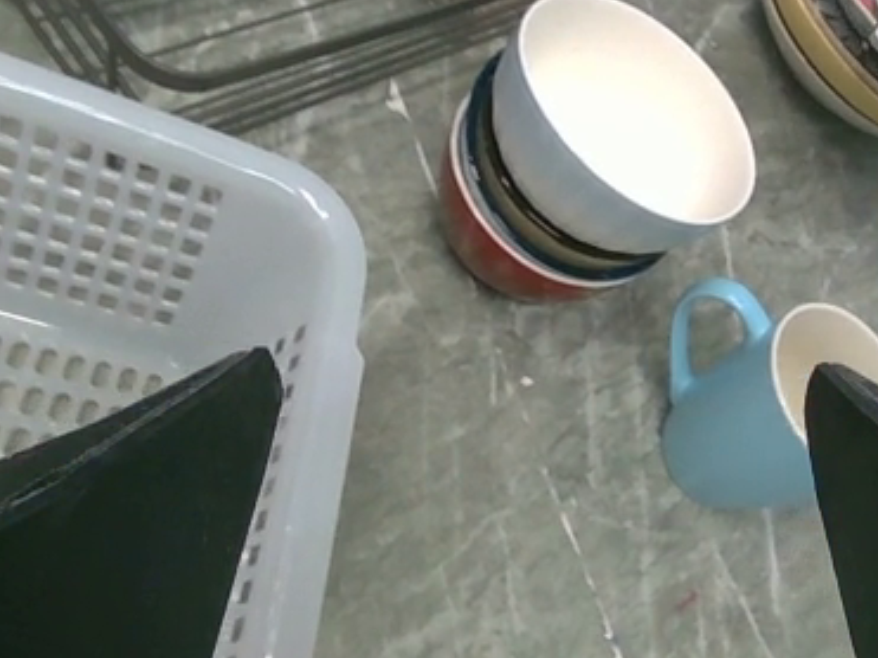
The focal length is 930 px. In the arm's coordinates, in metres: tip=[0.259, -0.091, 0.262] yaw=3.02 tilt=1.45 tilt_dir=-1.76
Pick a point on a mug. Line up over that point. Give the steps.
Mug: at (732, 431)
Going straight down, the gripper lands at: (293, 572)
Gap right in the picture ≈ 0.194 m
Gap up in the picture ≈ 0.096 m
Picture right, in the arm's axes = (cos(yaw), sin(yaw)) = (cos(3.02), sin(3.02)) = (-0.993, 0.121)
Picture up, in the arm's axes = (-sin(yaw), cos(yaw)) = (-0.121, -0.993)
Move = gap right × picture right + gap up × picture up = 0.194 × (-0.993, 0.121) + 0.096 × (-0.121, -0.993) = (-0.204, -0.072) m
New position = tip + move = (0.259, -0.091) + (-0.204, -0.072) = (0.055, -0.163) m
Distance to move = √((-0.204)² + (-0.072)²) = 0.216 m
Lined up already (within 0.02 m)? 0.216 ≥ 0.02, so no
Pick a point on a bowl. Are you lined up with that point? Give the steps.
Bowl: at (621, 136)
Going straight down, the gripper lands at: (293, 572)
Gap right in the picture ≈ 0.109 m
Gap up in the picture ≈ 0.203 m
Picture right, in the arm's axes = (cos(yaw), sin(yaw)) = (cos(3.02), sin(3.02)) = (-0.993, 0.121)
Picture up, in the arm's axes = (-sin(yaw), cos(yaw)) = (-0.121, -0.993)
Move = gap right × picture right + gap up × picture up = 0.109 × (-0.993, 0.121) + 0.203 × (-0.121, -0.993) = (-0.133, -0.188) m
New position = tip + move = (0.259, -0.091) + (-0.133, -0.188) = (0.126, -0.279) m
Distance to move = √((-0.133)² + (-0.188)²) = 0.230 m
Lined up (within 0.02 m)? 0.230 ≥ 0.02, so no
